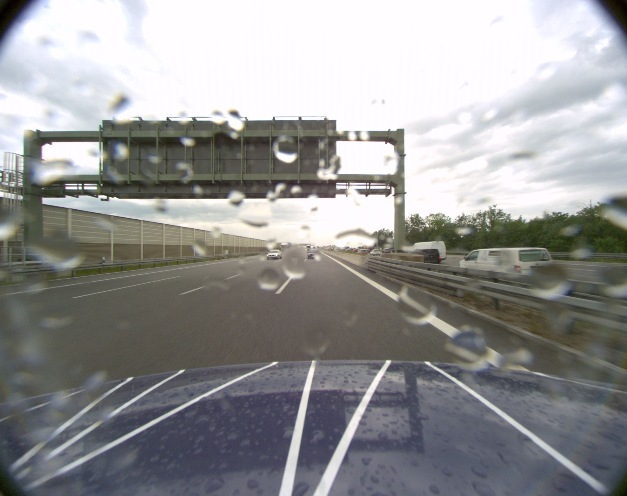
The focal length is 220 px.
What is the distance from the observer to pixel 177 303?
7086 mm

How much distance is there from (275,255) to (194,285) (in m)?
22.9

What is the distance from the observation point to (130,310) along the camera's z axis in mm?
6382

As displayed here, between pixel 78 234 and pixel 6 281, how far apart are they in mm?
7884

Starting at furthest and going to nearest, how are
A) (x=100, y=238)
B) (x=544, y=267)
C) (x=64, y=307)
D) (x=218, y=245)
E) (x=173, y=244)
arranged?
(x=218, y=245), (x=173, y=244), (x=100, y=238), (x=544, y=267), (x=64, y=307)

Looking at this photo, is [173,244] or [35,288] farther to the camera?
[173,244]

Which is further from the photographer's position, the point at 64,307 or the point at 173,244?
the point at 173,244

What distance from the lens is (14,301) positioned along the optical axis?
8.05m

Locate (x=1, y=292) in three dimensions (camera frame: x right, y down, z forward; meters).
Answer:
(-14.39, 1.95, 10.12)

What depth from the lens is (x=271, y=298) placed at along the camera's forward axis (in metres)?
7.54

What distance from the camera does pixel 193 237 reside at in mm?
39327

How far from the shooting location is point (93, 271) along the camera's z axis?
810 inches

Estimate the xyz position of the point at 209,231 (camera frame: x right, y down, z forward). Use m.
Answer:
(-21.57, -3.78, 45.15)

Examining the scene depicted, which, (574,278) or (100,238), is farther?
(100,238)

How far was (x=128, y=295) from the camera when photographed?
28.3 ft

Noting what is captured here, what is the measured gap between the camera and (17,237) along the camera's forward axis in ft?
48.6

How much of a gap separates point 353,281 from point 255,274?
7266mm

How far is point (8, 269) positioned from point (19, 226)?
418 cm

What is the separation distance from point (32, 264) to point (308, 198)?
19.4 meters

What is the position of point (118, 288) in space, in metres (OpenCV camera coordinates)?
(-9.28, 1.79, 10.43)

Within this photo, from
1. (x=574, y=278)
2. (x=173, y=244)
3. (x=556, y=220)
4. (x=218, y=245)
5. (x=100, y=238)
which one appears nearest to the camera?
(x=574, y=278)

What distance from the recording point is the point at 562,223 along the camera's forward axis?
57885 millimetres

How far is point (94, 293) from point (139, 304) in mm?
4019
